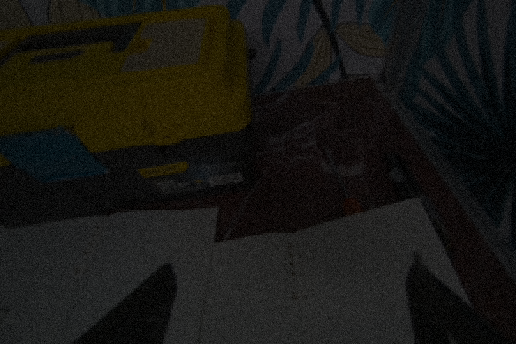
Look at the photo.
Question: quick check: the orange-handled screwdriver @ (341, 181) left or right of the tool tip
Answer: Right.

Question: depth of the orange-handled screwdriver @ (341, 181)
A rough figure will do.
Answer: Approximately 319 mm.

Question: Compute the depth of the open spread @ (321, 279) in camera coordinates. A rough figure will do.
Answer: Approximately 247 mm.

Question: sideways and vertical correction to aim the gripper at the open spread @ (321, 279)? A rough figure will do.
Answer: Right by 33 mm, then down by 143 mm.

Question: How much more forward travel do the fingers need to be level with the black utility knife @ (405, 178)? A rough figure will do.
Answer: Approximately 199 mm.

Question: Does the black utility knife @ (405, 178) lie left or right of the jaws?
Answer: Right.

